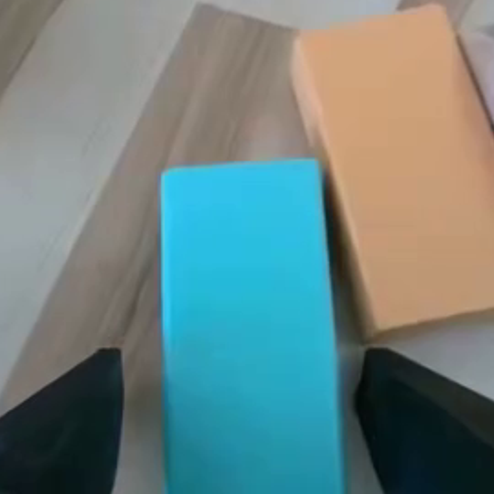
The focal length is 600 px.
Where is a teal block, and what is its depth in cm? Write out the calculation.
Position in the image: (249, 343)
Endpoints: (165, 341), (333, 333)
Apparent size = sqrt((333 - 165)**2 + (341 - 333)**2) = 168 px
Real size ~ 2.4 cm
Depth = focal length * real size / apparent size = 600 * 2.4 / 168 = 8.6 cm
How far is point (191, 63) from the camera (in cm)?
11.5
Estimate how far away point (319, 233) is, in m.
0.089
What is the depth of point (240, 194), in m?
0.091
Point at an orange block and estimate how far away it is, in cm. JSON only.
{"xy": [432, 225], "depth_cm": 8.9}
